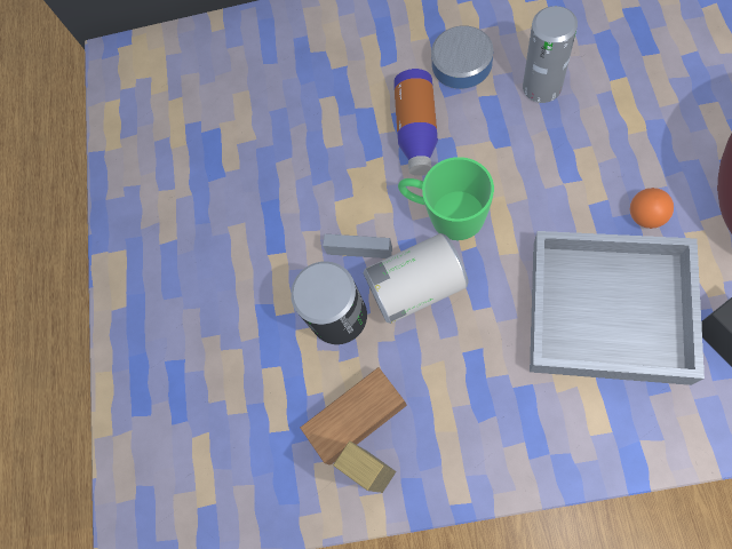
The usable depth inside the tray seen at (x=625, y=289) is 3 centimeters.
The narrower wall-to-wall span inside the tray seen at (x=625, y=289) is 15 centimeters.
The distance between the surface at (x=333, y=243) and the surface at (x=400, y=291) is 12 centimeters.
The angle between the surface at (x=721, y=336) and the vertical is 0 degrees.
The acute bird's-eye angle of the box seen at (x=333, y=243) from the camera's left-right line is 7 degrees.
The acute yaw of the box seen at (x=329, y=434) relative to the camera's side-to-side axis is 37 degrees.
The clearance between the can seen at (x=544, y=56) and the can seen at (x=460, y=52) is 5 centimeters.
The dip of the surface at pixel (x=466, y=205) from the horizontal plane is 0 degrees.
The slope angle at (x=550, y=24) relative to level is 0 degrees.
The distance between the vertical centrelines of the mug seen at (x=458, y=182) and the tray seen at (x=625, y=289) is 22 centimeters.
